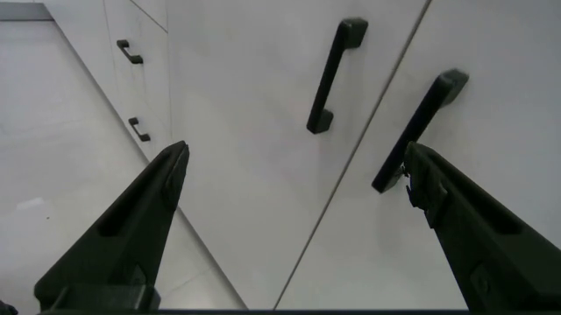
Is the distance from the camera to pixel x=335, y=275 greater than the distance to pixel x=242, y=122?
no
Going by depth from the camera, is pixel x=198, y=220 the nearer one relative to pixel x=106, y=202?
yes
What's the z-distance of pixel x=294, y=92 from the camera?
Roughly 0.280 m from the viewpoint.
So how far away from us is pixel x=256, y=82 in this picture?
I'd say 0.323 m.
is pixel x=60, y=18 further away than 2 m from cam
no
